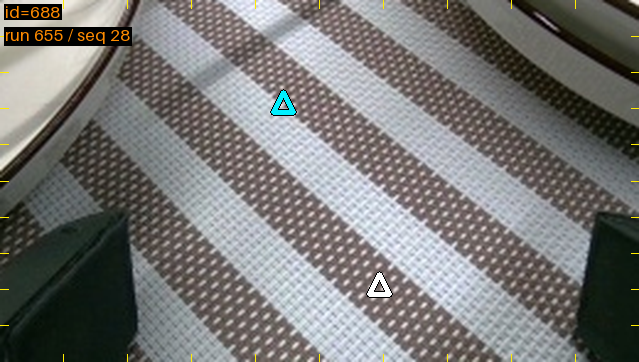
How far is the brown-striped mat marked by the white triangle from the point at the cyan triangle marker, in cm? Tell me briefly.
Around 5cm.
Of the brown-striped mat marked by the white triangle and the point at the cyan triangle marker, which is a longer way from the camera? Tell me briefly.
Probably the point at the cyan triangle marker.
